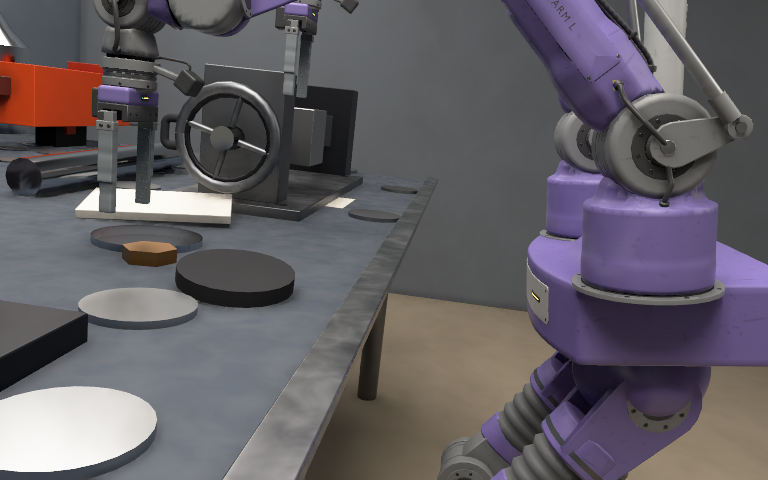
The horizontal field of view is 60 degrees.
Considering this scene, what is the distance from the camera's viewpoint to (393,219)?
4.400 feet

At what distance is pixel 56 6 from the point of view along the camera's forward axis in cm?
347.1

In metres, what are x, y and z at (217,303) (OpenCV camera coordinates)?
(-0.173, 0.066, 0.690)

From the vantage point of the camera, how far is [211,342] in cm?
58.8

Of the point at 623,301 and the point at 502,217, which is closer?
the point at 623,301

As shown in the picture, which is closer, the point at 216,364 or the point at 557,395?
the point at 216,364

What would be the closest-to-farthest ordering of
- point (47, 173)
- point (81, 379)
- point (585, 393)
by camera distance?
point (81, 379), point (585, 393), point (47, 173)

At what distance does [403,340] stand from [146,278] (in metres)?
2.296

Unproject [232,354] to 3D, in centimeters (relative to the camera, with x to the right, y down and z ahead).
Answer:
(-13.0, 9.8, 56.6)

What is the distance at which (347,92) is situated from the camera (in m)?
1.915

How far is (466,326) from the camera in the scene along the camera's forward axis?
10.825 ft

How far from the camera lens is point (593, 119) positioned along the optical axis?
73.8cm

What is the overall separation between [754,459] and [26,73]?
8.376 feet

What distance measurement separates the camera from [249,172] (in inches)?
47.44

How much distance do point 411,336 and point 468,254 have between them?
785 millimetres

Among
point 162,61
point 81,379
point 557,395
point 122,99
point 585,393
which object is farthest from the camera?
point 162,61

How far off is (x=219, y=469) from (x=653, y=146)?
1.774ft

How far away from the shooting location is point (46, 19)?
3.404 m

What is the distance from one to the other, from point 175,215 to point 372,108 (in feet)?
8.578

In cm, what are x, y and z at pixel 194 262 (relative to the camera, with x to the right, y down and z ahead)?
(-21.3, 2.5, 74.5)

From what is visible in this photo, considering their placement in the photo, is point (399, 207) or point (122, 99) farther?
point (399, 207)

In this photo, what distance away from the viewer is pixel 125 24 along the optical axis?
0.770m

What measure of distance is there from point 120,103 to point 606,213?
574 mm
